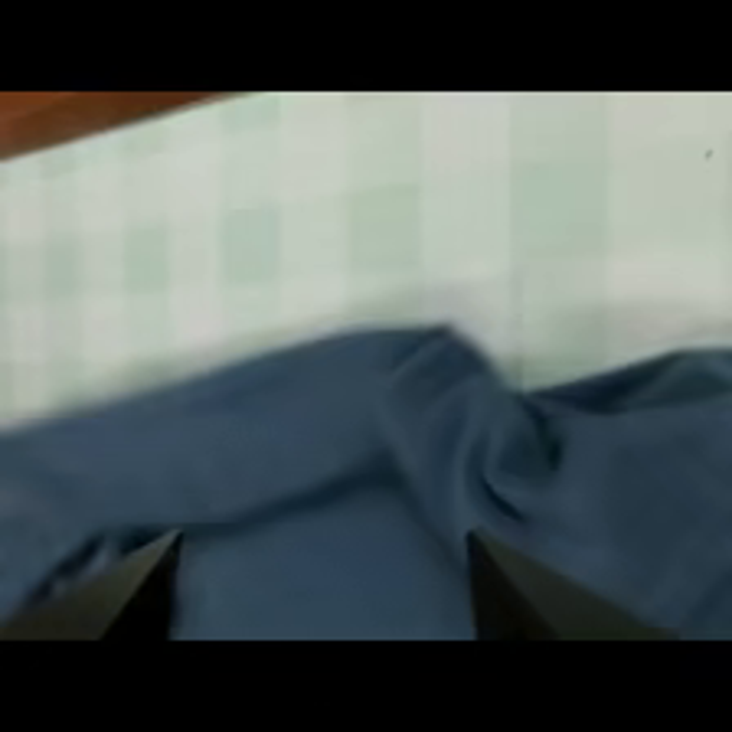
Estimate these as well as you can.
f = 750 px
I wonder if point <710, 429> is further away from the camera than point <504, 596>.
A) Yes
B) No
A
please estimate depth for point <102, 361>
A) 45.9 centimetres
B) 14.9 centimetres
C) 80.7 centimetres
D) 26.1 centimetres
A
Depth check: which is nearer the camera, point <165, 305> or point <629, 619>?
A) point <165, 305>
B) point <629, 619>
B
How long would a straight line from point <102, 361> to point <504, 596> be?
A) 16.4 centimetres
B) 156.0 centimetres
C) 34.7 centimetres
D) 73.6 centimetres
C
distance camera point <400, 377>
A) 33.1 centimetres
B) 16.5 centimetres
A
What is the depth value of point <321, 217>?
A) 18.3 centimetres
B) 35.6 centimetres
B
